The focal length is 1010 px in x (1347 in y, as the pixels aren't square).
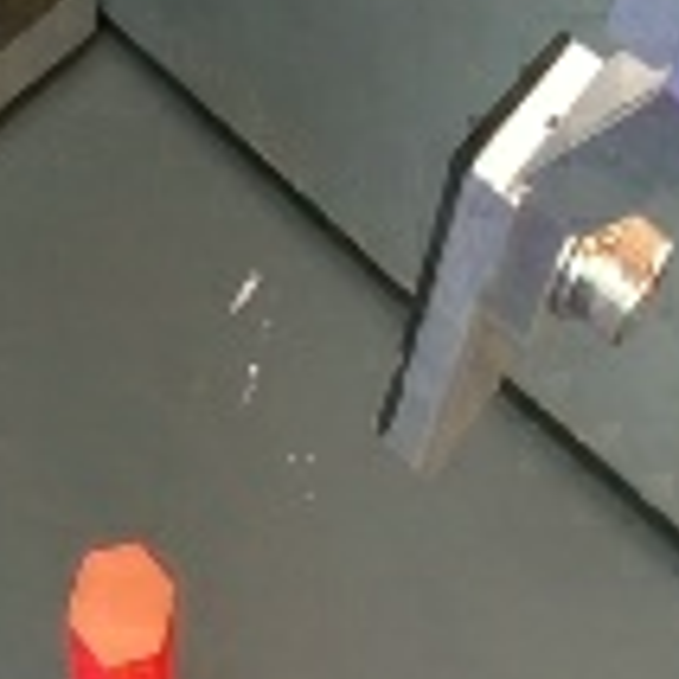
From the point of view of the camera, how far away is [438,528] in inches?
13.52

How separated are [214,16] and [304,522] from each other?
16.8 cm

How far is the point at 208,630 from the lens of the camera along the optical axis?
31.1 cm

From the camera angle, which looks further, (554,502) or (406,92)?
(406,92)

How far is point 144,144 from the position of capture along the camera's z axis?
409 millimetres

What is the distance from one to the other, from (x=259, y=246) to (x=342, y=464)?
0.259 ft

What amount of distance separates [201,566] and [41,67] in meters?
0.19

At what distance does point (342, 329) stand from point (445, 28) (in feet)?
0.29

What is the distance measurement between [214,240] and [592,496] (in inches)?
5.98

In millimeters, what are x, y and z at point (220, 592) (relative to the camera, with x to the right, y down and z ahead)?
(-38, 60, 318)

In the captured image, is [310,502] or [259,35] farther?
[259,35]

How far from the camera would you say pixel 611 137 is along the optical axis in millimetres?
108

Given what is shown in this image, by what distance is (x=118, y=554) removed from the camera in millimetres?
207

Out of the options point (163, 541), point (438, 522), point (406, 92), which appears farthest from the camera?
point (406, 92)

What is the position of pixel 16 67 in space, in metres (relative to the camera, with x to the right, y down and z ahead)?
(-0.133, -0.085, 0.402)

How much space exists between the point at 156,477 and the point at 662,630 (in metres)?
0.17

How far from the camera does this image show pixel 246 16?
0.41m

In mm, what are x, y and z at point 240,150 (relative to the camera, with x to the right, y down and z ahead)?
(-41, -58, 415)

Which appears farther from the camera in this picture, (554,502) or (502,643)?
(554,502)

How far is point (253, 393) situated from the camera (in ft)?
1.17

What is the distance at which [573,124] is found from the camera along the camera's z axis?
11.2 cm

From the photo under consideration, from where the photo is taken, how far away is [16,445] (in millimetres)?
330

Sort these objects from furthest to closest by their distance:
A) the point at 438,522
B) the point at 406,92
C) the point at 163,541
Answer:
the point at 406,92 > the point at 438,522 > the point at 163,541
